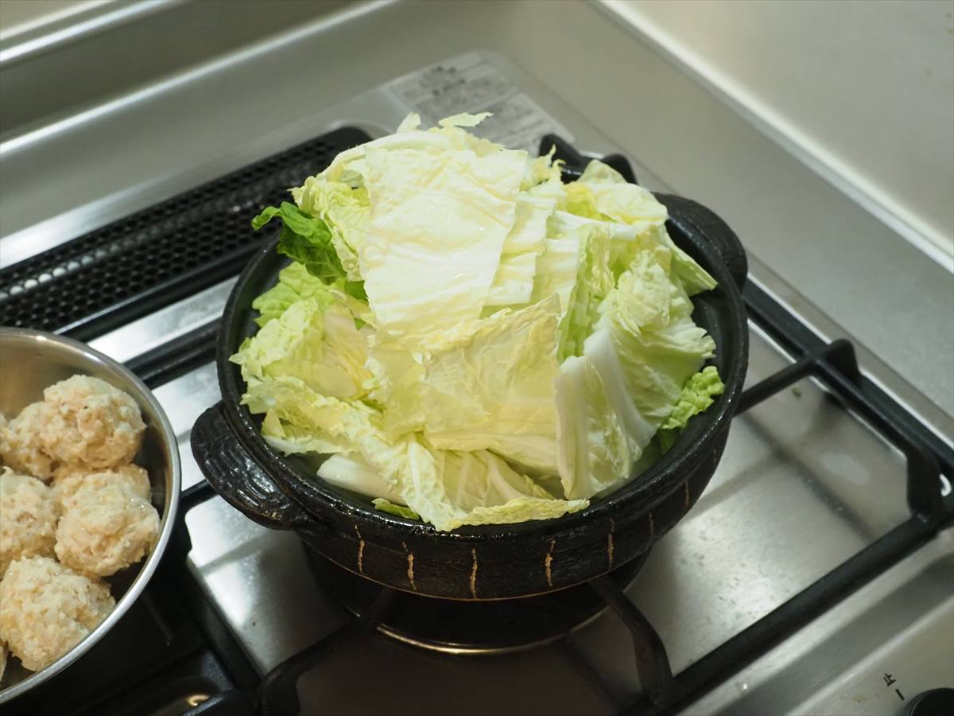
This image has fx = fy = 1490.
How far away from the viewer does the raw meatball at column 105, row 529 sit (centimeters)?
64.7
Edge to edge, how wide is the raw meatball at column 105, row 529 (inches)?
1.8
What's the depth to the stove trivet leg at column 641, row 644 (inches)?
25.7
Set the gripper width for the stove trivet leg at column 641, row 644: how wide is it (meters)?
0.012
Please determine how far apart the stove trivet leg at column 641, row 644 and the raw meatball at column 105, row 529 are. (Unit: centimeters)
23.9
